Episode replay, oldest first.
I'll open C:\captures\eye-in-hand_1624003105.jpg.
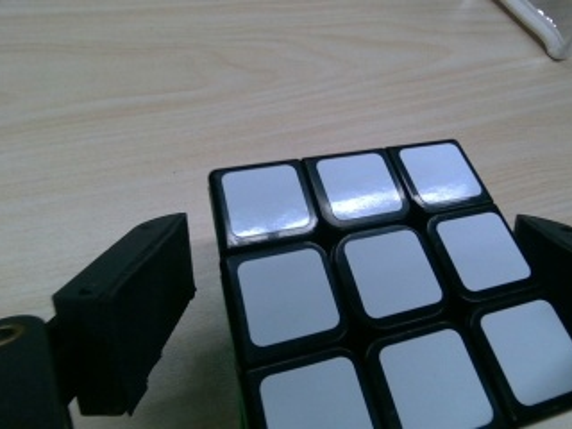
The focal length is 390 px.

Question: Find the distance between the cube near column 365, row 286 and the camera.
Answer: Roughly 2.4 in.

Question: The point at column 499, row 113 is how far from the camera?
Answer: Roughly 6.9 in.

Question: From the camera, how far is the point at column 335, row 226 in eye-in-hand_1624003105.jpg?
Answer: Roughly 2.6 in.

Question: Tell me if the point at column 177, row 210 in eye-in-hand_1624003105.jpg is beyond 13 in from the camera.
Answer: Nope.

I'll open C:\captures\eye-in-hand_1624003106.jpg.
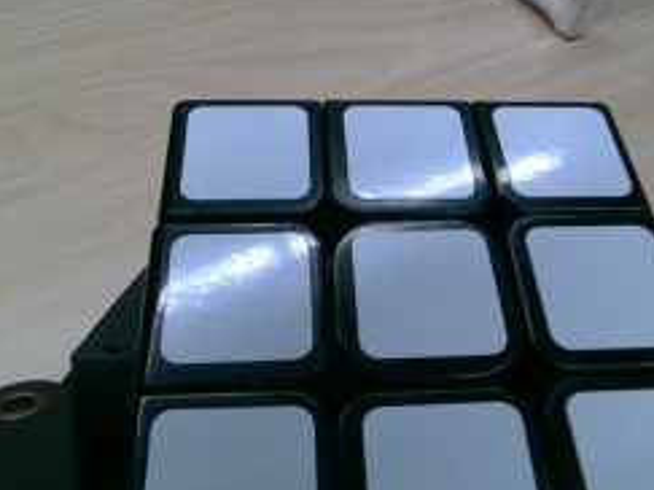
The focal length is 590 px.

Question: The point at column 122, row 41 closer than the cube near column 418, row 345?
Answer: Nope.

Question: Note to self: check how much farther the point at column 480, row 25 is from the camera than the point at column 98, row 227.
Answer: Roughly 2.3 in.

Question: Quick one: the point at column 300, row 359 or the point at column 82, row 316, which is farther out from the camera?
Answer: The point at column 82, row 316.

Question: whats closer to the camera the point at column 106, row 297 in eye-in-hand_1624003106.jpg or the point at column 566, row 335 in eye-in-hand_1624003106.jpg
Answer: The point at column 566, row 335 in eye-in-hand_1624003106.jpg.

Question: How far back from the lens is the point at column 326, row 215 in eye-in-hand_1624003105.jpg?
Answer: Roughly 2.6 in.

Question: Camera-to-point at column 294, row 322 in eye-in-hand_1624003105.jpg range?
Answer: Roughly 2.2 in.

